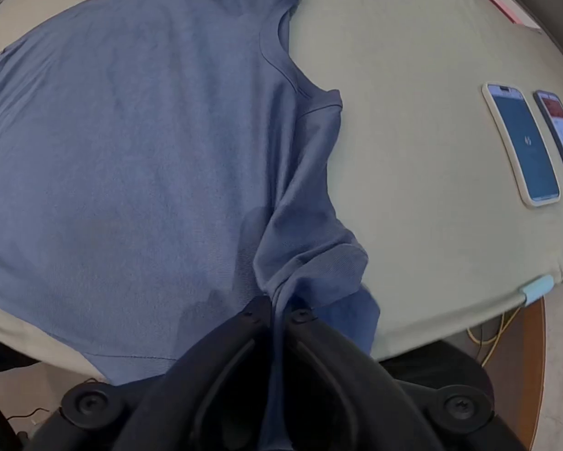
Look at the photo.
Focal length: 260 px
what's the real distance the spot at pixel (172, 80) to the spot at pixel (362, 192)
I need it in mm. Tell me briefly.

The distance from the spot at pixel (172, 80) to the spot at pixel (362, 192) is 193 mm.

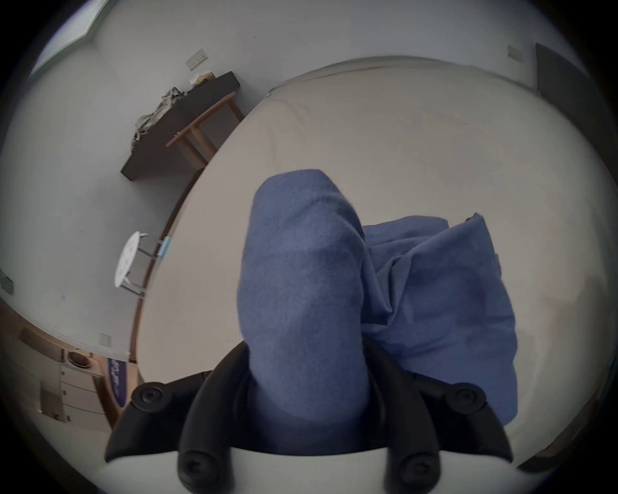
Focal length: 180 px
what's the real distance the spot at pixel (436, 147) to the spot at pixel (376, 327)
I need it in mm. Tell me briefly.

The distance from the spot at pixel (436, 147) to the spot at pixel (376, 327) is 259 mm.

